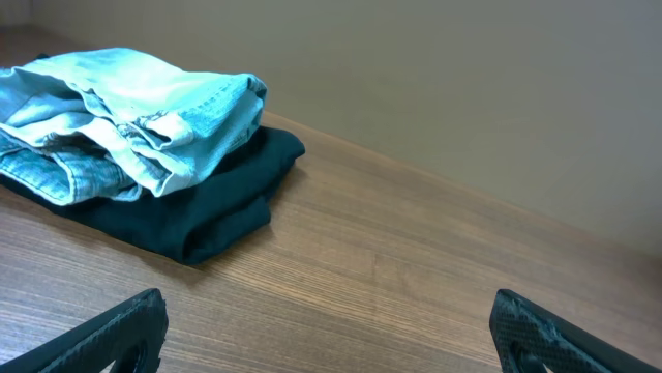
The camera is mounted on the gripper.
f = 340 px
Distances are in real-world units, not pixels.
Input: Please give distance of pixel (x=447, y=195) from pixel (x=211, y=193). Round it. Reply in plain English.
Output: In the real scene, pixel (x=447, y=195) and pixel (x=211, y=193) are separated by 42 cm, point to point.
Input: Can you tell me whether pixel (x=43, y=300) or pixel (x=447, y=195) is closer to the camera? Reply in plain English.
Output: Comparing how far pixel (x=43, y=300) and pixel (x=447, y=195) are from the camera, the nearer is pixel (x=43, y=300).
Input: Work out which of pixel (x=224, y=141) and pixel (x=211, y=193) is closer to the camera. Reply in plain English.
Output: Comparing how far pixel (x=224, y=141) and pixel (x=211, y=193) are from the camera, the nearer is pixel (x=211, y=193).
